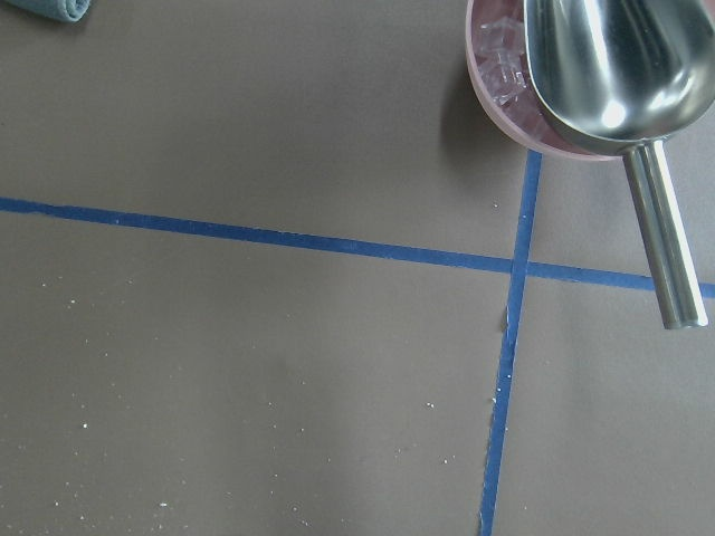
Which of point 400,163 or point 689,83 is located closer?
point 689,83

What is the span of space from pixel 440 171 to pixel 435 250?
0.183 ft

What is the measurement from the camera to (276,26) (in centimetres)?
36.4

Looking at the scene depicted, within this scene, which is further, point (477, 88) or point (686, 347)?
point (686, 347)

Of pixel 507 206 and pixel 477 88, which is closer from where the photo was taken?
pixel 477 88

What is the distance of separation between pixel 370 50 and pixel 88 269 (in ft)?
0.833

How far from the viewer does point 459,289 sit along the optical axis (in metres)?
0.364

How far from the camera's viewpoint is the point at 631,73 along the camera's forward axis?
27.7cm

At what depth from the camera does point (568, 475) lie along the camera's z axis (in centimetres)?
36.5

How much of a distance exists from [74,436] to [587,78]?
0.410 metres

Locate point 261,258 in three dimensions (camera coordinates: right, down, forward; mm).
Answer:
(-69, -6, 367)

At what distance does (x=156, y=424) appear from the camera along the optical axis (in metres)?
0.372

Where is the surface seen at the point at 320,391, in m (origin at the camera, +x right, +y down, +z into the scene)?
(-0.028, 0.089, 0.368)

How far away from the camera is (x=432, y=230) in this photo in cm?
36.4

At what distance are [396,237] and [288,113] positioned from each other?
116 mm

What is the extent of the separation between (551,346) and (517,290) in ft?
0.151

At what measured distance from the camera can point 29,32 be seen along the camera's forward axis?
368mm

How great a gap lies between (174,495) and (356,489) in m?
0.132

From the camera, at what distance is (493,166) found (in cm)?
36.2

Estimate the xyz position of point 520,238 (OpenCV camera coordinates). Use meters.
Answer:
(0.113, -0.020, 0.363)

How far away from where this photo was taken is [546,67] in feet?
0.908
